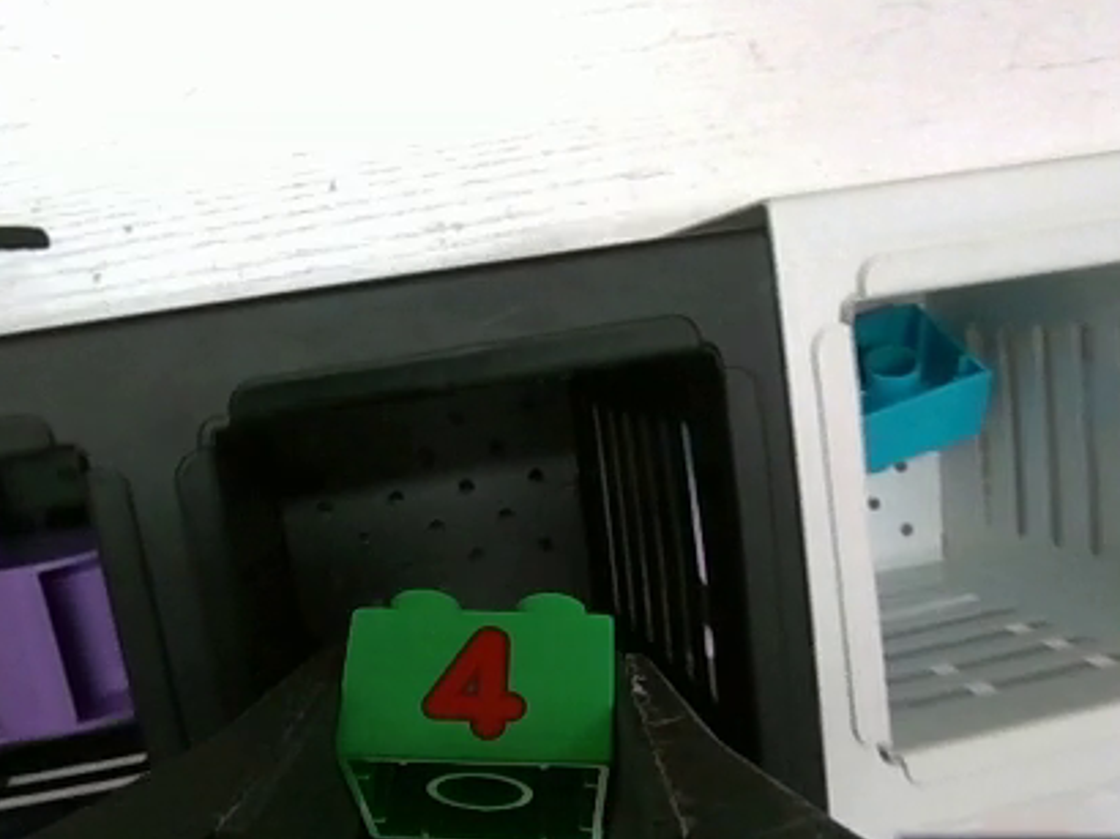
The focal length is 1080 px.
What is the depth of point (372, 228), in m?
0.272
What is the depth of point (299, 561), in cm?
26.1
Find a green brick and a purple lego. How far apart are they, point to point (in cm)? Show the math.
Green brick: at (523, 782), depth ≈ 14.1 cm
Purple lego: at (36, 610), depth ≈ 19.0 cm
Difference across the image ≈ 8.9 cm
Depth difference = 19.0 - 14.1 = 4.9 cm
Distance = √(difference across the image² + depth difference²) = √(8.9² + 4.9²) = 10.2 cm
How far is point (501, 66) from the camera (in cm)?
27.0
